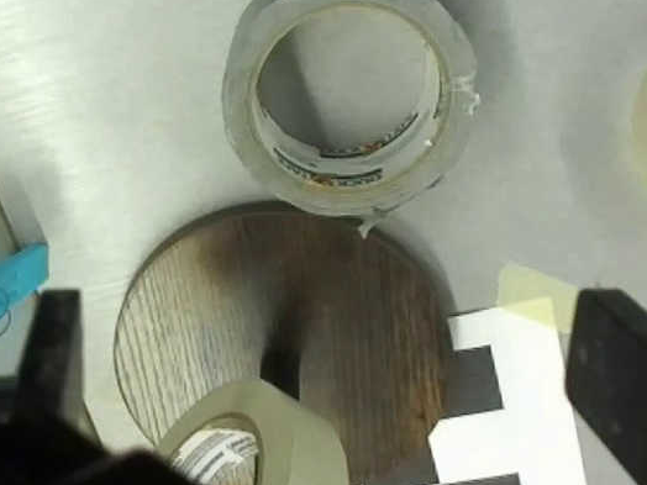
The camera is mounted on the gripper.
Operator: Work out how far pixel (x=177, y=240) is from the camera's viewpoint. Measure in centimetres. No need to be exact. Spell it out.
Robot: Forty-five centimetres.
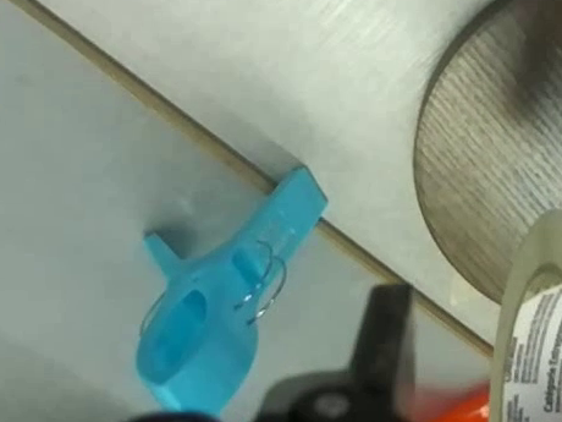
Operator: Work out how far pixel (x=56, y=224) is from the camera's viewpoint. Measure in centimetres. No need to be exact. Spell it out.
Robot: Forty-three centimetres.
